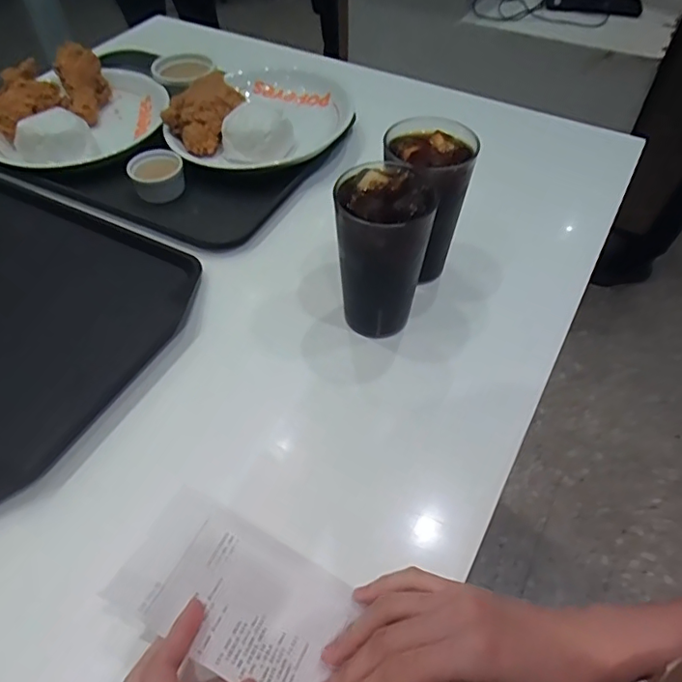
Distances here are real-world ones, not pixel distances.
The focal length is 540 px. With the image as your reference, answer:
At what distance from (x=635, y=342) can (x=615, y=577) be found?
87.4 centimetres

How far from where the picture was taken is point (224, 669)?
0.292 meters

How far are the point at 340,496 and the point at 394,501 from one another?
0.143ft

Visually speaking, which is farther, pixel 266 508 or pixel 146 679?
pixel 266 508

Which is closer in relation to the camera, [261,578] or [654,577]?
[261,578]

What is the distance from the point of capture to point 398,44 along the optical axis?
4.472 feet

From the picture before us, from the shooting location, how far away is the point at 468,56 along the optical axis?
4.431 ft

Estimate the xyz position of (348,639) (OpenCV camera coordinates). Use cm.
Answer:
(0.4, 17.0, 30.6)

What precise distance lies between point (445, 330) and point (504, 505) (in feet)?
3.513

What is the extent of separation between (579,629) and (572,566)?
3.960 ft

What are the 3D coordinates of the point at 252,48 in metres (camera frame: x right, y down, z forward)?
(-0.134, -0.442, 0.822)

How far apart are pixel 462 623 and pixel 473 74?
1.460m

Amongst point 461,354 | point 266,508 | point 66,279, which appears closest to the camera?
point 266,508

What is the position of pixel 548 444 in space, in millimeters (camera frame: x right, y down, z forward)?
(590, 296, 1541)

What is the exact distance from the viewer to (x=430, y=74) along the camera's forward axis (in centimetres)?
147.2

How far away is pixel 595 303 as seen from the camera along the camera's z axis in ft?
6.515

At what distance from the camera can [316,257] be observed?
0.534 meters

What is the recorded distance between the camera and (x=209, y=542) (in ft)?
1.064

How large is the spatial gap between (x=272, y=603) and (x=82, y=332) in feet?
0.987

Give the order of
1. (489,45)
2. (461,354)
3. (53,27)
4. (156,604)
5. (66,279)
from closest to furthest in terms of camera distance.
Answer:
(156,604) < (461,354) < (66,279) < (489,45) < (53,27)

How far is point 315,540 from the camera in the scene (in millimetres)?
421

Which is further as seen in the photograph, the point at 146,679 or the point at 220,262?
the point at 220,262

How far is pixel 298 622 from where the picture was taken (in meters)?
0.321
